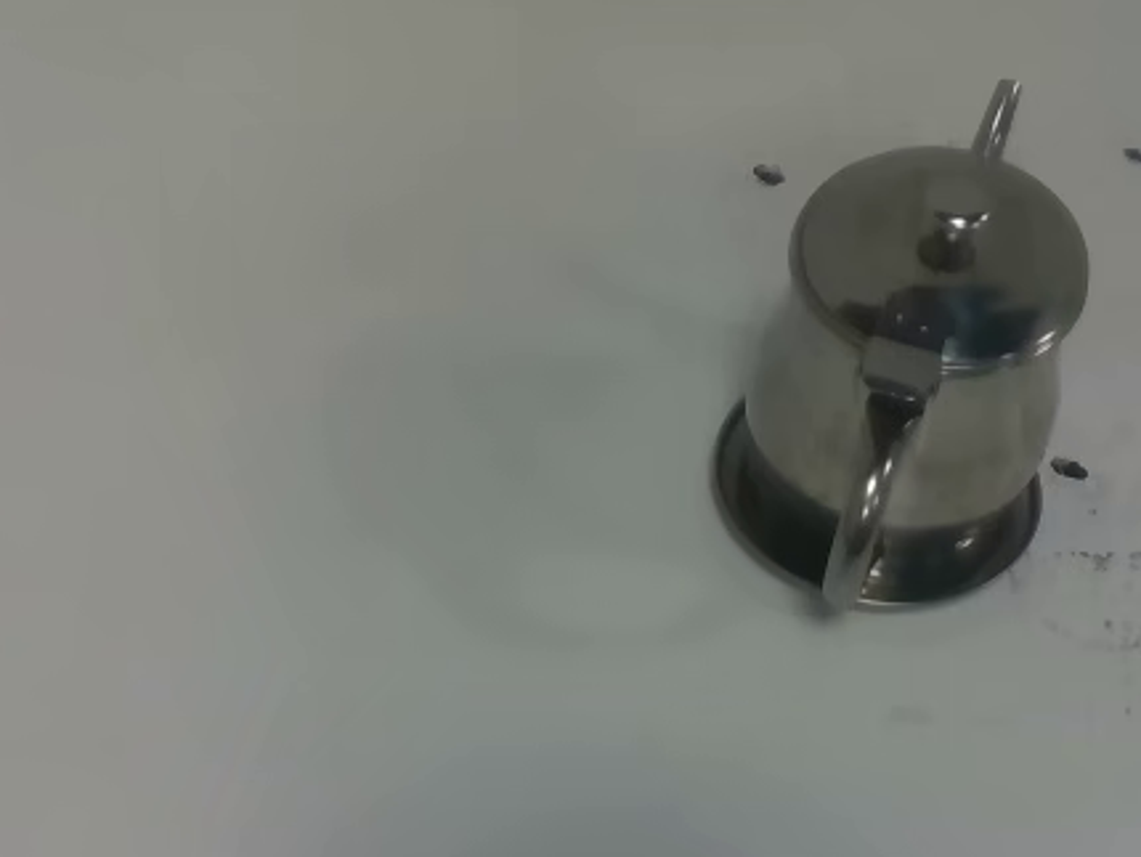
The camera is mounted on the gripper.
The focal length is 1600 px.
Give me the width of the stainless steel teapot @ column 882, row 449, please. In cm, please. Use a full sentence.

The physical width of the stainless steel teapot @ column 882, row 449 comes out to 6.9 cm.

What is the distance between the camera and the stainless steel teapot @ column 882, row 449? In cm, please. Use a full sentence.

From the lens, the stainless steel teapot @ column 882, row 449 is about 38.3 cm away.

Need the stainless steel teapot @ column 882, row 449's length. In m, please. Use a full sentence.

The estimate for the length of the stainless steel teapot @ column 882, row 449 is 0.113 m.

